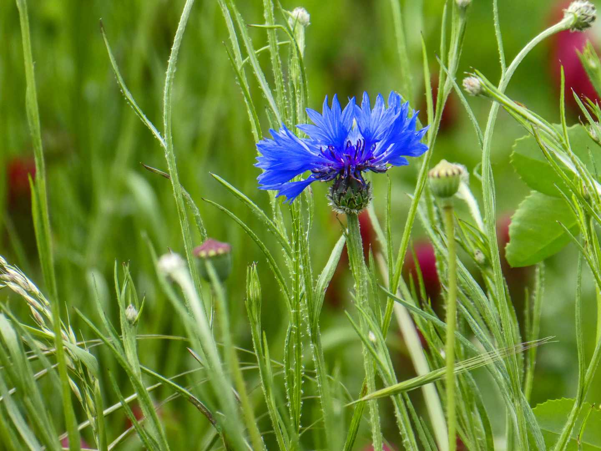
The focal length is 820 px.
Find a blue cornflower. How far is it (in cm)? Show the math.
Pixel: (341, 150)
Opposite edges: (258, 176), (427, 127)
Size in pixels = √((427 - 258)² + (176 - 127)²) = 176 px
True size ≈ 4.7 cm
Distance from the camera = focal length · true size / size in pixels = 820 · 4.7 / 176 = 21.9 cm
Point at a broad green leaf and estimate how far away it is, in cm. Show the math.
Pixel: (538, 229)
Opposite edges: (510, 264), (563, 199)
Size in pixels = √((563 - 510)² + (264 - 199)²) = 84 px
True size ≈ 2.7 cm
Distance from the camera = focal length · true size / size in pixels = 820 · 2.7 / 84 = 26.4 cm
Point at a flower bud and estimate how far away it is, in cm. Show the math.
Pixel: (253, 294)
Opposite edges: (252, 264), (256, 323)
Size in pixels = √((256 - 252)² + (323 - 264)²) = 59 px
True size ≈ 1.5 cm
Distance from the camera = focal length · true size / size in pixels = 820 · 1.5 / 59 = 20.8 cm
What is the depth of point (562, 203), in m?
0.267
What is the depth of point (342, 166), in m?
0.224
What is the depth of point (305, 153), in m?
0.216
